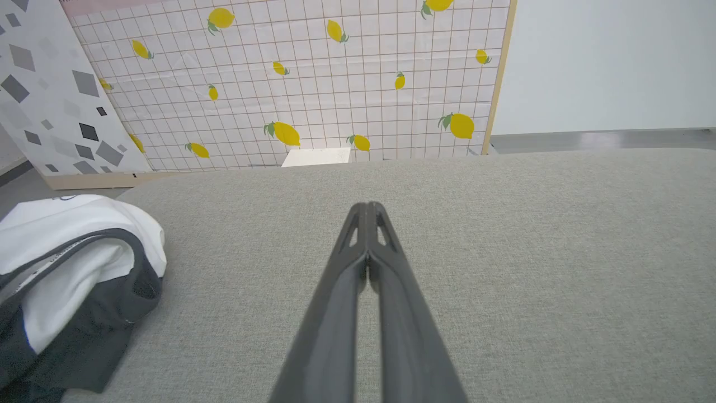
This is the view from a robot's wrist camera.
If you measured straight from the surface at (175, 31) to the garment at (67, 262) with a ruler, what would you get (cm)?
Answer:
About 76.3 cm apart.
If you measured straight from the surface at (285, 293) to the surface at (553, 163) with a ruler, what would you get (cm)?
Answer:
About 39.6 cm apart.
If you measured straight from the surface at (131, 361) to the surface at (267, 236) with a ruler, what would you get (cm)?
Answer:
About 15.2 cm apart.
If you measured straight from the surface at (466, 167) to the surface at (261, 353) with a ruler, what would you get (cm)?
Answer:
About 33.6 cm apart.
